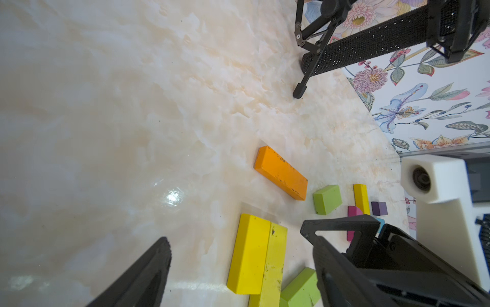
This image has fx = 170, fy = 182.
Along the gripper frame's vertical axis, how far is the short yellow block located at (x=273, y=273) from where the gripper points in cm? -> down 9.1
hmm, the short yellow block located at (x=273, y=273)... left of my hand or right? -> right
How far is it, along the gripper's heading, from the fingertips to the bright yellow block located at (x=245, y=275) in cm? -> 2.6
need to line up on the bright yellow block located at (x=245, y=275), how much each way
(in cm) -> right 0.3 and down 7.3
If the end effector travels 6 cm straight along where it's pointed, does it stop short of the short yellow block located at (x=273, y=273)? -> no
